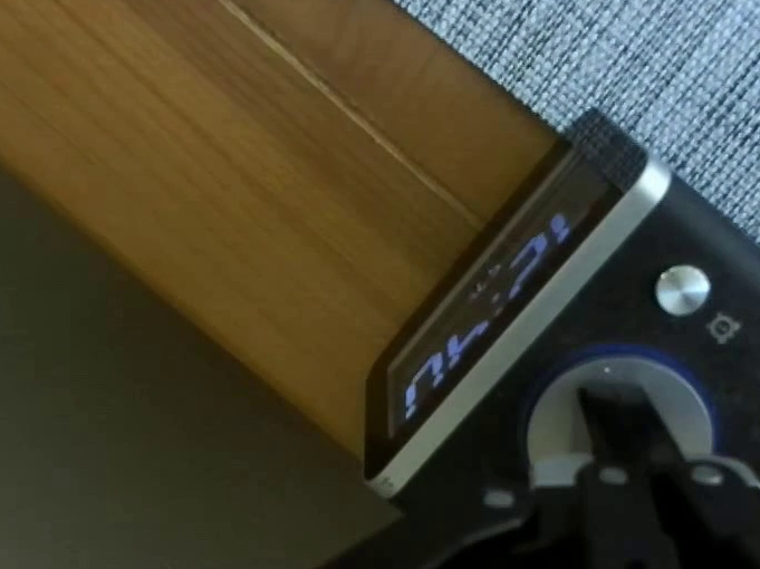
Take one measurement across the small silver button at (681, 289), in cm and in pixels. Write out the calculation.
Physical size ≈ 1.1 cm
Edges: (659, 303), (706, 275)
Size in the image = sqrt((706 - 659)^2 + (303 - 275)^2) = 55 px
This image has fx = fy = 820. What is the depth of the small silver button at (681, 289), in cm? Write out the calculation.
Depth = focal length * physical size / size in the image = 820 * 1.1 / 55 = 16.4 cm
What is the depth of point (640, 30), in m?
0.212
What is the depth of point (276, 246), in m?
0.239
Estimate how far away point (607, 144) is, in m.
0.183
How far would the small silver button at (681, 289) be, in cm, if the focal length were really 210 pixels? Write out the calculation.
Depth = focal length * physical size / size in the image = 210 * 1.1 / 55 = 4.2 cm
